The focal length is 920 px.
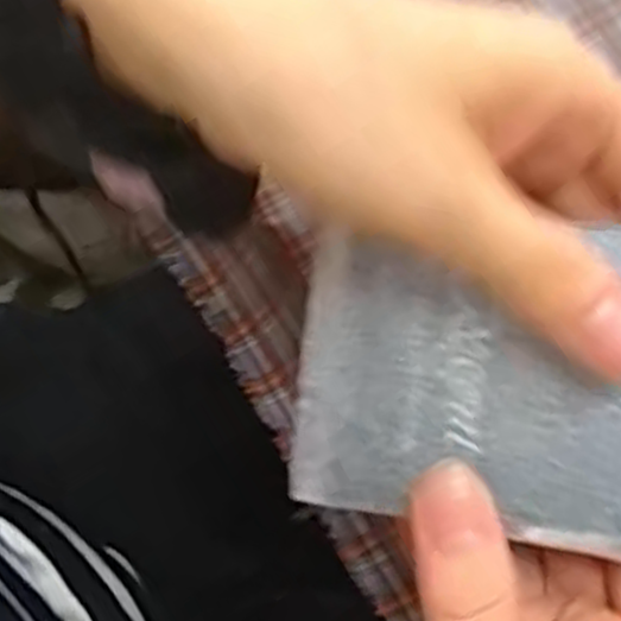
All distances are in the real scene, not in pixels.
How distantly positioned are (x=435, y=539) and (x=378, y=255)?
0.070 metres

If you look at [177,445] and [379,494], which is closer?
[379,494]

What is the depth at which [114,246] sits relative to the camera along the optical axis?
68.2cm

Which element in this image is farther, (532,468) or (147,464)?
(147,464)

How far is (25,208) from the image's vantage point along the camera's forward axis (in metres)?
0.666

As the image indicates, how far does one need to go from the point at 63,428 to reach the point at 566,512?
32.7 centimetres

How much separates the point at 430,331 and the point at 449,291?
0.011 metres

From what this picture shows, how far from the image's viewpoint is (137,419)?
19.35 inches

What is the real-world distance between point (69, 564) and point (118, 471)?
66 millimetres

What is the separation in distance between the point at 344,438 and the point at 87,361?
0.922 feet

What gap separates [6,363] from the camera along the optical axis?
0.485m

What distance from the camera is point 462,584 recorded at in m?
0.213

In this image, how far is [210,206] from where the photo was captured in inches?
10.58

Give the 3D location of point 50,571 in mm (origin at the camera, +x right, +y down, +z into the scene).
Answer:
(-115, 115, 422)

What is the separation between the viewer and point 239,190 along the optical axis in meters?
0.271

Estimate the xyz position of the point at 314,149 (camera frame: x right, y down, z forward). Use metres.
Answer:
(0.001, -0.033, 0.189)

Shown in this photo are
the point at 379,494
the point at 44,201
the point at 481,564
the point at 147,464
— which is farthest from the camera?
the point at 44,201

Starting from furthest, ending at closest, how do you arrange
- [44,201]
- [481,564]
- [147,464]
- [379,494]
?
[44,201]
[147,464]
[379,494]
[481,564]

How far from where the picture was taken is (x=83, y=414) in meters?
0.487

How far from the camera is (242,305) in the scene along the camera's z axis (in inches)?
14.71

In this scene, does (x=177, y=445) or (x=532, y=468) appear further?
(x=177, y=445)

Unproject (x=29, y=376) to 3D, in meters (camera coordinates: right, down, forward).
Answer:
(-0.145, 0.034, 0.485)

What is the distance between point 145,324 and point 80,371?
0.135 ft
